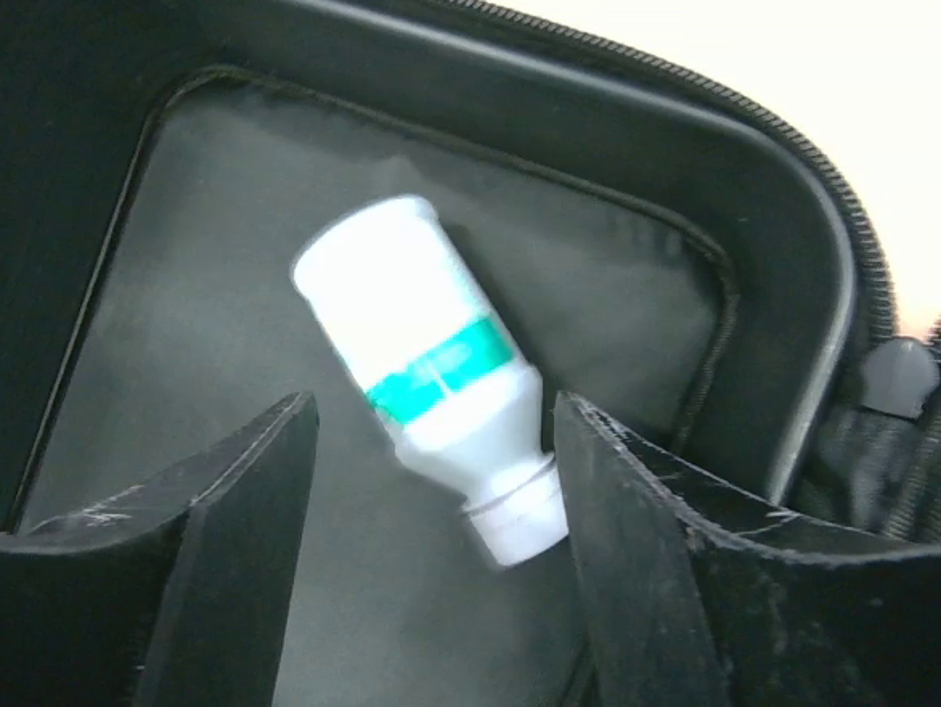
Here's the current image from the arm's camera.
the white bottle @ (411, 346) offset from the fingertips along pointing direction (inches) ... 0.8
